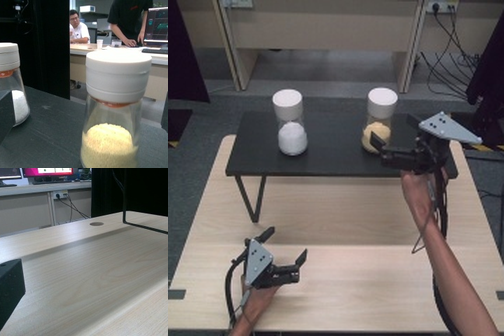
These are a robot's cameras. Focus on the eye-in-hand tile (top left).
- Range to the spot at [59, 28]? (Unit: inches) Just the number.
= 50
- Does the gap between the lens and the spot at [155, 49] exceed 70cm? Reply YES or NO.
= YES
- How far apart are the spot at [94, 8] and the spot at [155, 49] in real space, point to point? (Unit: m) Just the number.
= 4.07
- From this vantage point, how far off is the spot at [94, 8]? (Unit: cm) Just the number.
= 508
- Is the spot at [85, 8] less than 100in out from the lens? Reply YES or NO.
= NO
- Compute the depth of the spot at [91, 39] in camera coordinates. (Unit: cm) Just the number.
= 259
